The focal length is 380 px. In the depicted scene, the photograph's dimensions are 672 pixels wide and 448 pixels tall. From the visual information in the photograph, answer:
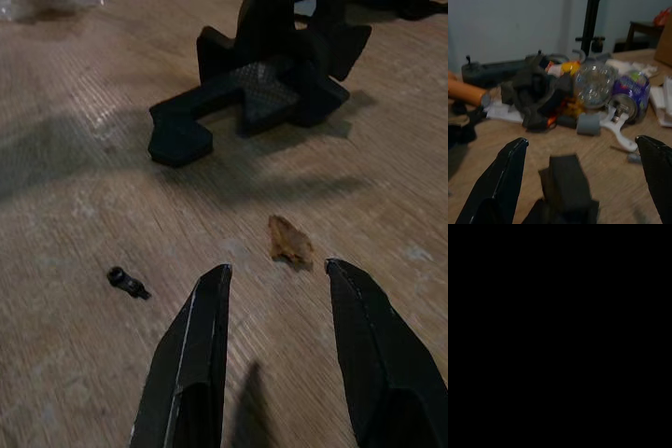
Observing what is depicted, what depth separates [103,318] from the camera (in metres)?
0.154

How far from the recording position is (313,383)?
0.434ft

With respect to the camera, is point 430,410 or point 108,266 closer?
point 430,410

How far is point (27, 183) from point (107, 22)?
0.870ft

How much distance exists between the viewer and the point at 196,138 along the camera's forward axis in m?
0.226

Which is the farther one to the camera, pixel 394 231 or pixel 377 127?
pixel 377 127

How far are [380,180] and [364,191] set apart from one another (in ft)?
0.047

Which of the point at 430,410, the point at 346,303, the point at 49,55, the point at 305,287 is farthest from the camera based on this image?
the point at 49,55

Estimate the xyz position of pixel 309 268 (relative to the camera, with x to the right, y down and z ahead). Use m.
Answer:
(0.038, 0.020, 0.167)

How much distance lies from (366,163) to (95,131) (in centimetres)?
17.7

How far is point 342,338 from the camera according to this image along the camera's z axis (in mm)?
88

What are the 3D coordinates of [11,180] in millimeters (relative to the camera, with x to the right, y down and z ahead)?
(-122, -25, 226)

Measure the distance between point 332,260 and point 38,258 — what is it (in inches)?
5.53

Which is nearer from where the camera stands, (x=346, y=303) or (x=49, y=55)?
(x=346, y=303)

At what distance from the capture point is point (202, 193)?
207mm

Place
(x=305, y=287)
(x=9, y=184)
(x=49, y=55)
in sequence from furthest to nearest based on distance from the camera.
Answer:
(x=49, y=55)
(x=9, y=184)
(x=305, y=287)

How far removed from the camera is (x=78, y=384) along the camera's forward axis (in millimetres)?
135

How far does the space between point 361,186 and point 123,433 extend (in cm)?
15.8

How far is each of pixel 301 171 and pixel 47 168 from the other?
150 millimetres

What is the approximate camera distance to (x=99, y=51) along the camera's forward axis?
355 millimetres

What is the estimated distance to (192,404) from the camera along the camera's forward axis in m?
0.069

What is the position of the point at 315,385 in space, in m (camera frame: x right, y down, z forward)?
(0.032, 0.057, 0.131)

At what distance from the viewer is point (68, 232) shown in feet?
0.628
